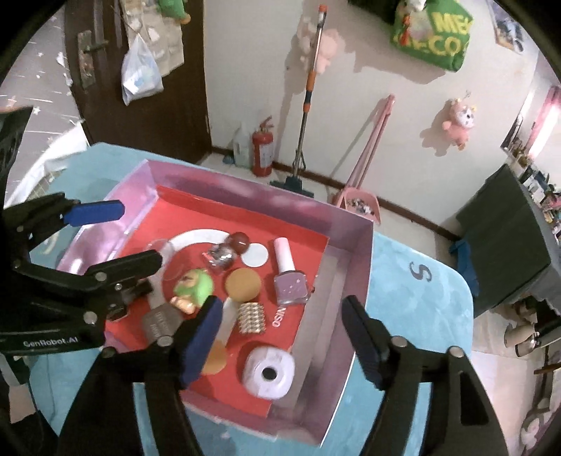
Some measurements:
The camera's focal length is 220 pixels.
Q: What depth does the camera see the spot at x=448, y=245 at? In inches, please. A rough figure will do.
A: 48
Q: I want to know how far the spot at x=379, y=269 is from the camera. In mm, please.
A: 264
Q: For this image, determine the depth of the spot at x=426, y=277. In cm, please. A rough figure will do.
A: 26
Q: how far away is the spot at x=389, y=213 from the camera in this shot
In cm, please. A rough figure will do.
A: 131
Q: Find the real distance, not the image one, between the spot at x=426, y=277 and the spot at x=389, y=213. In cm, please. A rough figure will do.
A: 119
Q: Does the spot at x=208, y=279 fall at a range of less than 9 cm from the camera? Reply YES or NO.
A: NO
